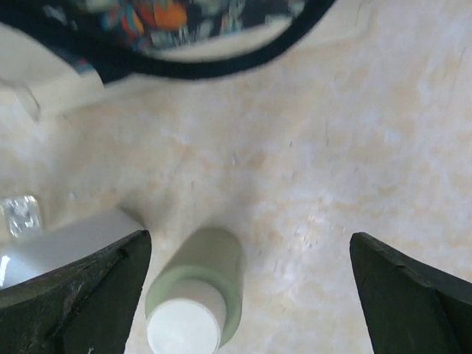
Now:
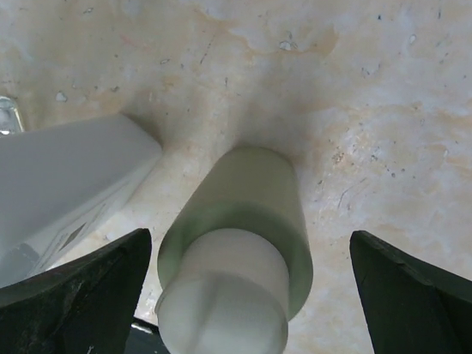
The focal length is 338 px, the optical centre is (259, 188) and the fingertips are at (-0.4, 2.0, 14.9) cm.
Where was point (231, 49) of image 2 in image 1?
[195, 163]
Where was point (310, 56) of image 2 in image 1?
[248, 167]
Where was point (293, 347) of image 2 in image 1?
out of view
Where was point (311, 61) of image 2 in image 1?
[249, 170]
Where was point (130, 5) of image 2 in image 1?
[127, 137]
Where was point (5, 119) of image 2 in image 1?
[28, 211]
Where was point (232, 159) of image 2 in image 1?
[196, 238]
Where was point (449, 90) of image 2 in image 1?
[339, 188]
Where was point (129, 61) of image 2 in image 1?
[124, 172]
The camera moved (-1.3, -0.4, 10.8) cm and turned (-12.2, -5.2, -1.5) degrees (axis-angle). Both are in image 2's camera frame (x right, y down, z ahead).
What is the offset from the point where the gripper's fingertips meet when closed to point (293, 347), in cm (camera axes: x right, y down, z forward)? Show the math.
Same point in image 1: out of view, so can't triangulate
Estimated depth ≈ 30.6 cm
Right of the camera = (x − centre x) × depth ÷ focal length = (293 − 259) × 30.6 ÷ 338 = 3.1 cm
Down from the camera = (y − centre y) × depth ÷ focal length = (347 − 188) × 30.6 ÷ 338 = 14.4 cm
From the fingertips = (right, down, depth) − fingertips = (3.1, 14.4, 30.6) − (-0.4, 2.0, 14.9) = (3.5, 12.4, 15.7) cm
If I closed now, would that point be between the fingertips? no
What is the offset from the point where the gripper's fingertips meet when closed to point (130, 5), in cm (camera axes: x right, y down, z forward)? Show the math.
Same point in image 1: (127, 137)
Lens distortion: small
With the camera's turn undone = (127, 137) rotated by (12.2, 5.2, 1.5) degrees = (157, 59)
Parallax in y = 59 − 5 = 54 px
Pixels from centre = 59 − 188 = -129 px
Depth = (focal length × move down − pixels from centre × move ahead) ÷ parallax = (338 × (-0.4) − (-129) × 10.8) ÷ 54 = (-135.2 − (-1393.2)) ÷ 54 = 1258 ÷ 54 = 23.3 cm
Right of the camera ≈ -9.0 cm
Down from the camera ≈ -12.9 cm
From the fingertips = (right, down, depth) − fingertips = (-9.0, -12.9, 23.3) − (-0.4, 2.0, 14.9) = (-8.6, -14.9, 8.4) cm
If I closed now, would that point be between the fingertips? no
